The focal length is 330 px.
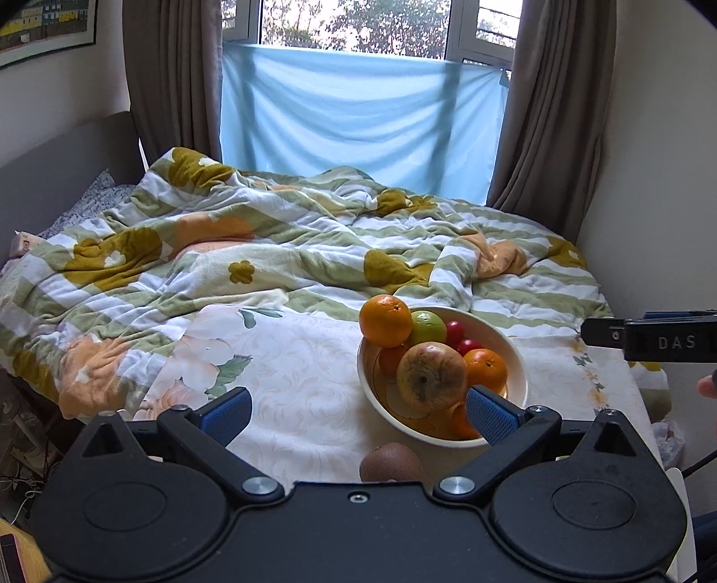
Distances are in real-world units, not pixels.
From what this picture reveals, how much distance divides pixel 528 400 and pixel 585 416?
0.090 m

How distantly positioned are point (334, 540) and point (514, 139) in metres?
1.491

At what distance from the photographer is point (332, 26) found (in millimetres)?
1045

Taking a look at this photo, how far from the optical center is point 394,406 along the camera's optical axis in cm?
33.8

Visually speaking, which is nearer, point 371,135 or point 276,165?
point 371,135

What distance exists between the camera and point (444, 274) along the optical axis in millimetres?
764

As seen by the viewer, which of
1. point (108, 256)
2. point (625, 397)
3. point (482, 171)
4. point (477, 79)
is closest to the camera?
point (625, 397)

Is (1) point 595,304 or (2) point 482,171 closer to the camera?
(1) point 595,304

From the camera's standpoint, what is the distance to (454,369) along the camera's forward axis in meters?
0.294

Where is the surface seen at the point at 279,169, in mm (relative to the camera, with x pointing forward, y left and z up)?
(1481, 382, 696)

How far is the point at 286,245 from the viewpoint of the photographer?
0.873 m

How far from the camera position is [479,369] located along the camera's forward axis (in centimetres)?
32.9

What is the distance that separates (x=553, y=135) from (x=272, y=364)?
140.2 centimetres

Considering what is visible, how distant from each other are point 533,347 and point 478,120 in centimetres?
125.3

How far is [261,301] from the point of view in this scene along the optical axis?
727mm

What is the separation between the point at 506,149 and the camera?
119.5 centimetres

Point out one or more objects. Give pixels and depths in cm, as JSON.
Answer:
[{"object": "kiwi", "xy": [392, 463], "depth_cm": 25.6}]

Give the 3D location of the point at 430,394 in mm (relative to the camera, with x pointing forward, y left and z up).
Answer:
(298, -66, -75)
